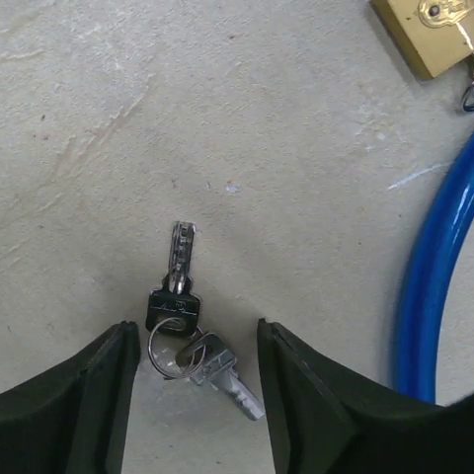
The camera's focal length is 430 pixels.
Input: Is the brass padlock near 440,29 within 30cm of the gripper's fingertips in a straight line?
Output: yep
Input: Is the small metal key near 217,374 out of reach for the gripper fingertips if they can only go 5cm in a straight line?
Output: nope
